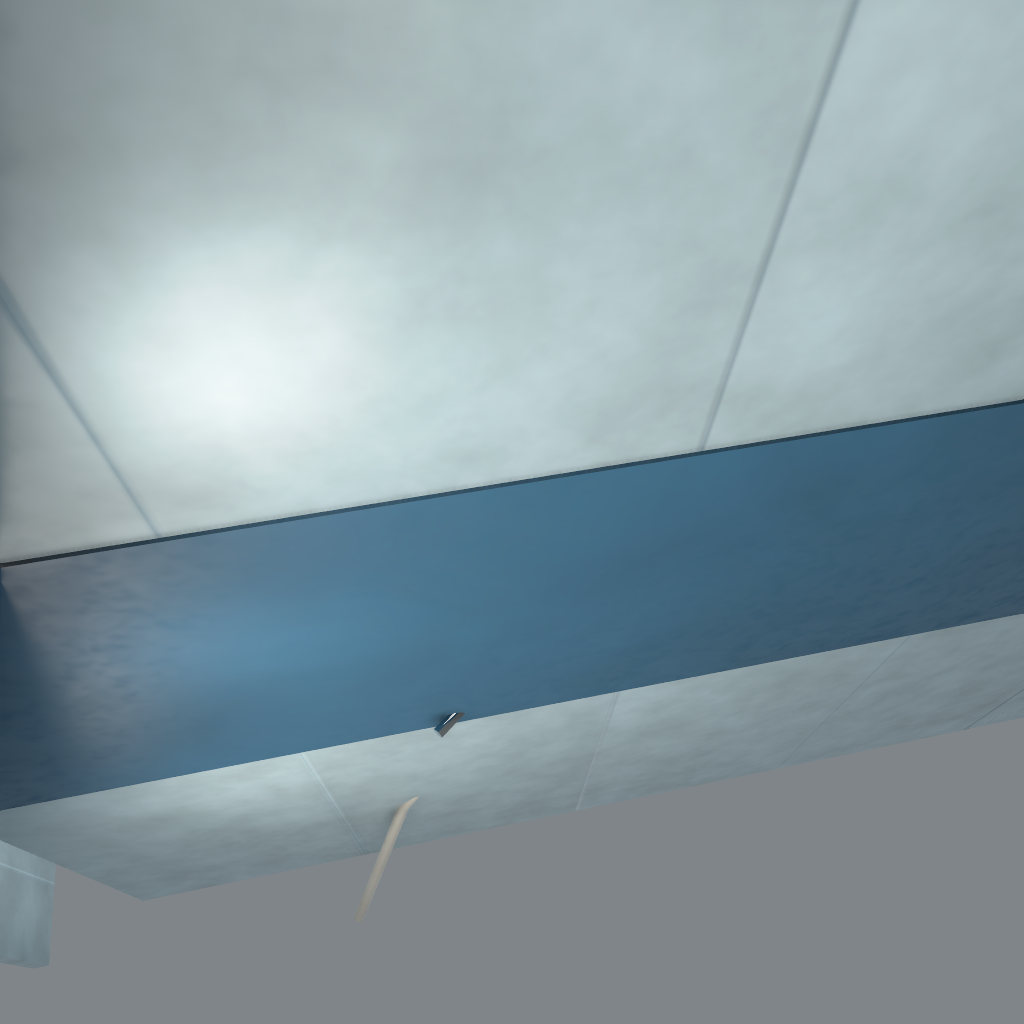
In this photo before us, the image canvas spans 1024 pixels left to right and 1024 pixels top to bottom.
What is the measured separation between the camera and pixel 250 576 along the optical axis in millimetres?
926

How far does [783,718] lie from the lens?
1.897m

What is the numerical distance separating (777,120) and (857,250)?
0.165 metres

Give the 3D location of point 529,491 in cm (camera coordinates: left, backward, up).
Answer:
(-1.8, -89.5, 2.1)

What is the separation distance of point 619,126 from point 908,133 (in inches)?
8.51

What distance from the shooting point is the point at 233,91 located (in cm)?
48.7

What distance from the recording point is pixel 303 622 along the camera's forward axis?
3.413ft

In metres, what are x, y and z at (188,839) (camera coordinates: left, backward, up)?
(0.654, -1.754, -0.662)

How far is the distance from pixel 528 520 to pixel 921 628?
3.112ft

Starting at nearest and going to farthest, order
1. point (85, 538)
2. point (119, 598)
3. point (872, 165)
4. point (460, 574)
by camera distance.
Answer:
1. point (872, 165)
2. point (85, 538)
3. point (119, 598)
4. point (460, 574)

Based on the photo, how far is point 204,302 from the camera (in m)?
0.609

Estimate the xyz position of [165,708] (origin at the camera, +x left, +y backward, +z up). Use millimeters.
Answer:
(468, -1172, -265)

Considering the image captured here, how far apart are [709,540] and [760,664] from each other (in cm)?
56.3

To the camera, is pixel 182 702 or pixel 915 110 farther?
pixel 182 702

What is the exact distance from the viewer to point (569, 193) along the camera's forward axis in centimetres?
59.3

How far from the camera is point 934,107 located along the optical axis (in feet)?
1.950

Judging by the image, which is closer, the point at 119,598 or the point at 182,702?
the point at 119,598

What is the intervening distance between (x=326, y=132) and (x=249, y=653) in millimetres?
725

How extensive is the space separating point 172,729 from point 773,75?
43.87 inches

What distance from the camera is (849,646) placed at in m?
1.546

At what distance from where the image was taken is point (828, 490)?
1027 mm

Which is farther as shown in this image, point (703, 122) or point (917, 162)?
point (917, 162)

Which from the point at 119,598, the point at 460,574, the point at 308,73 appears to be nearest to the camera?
the point at 308,73
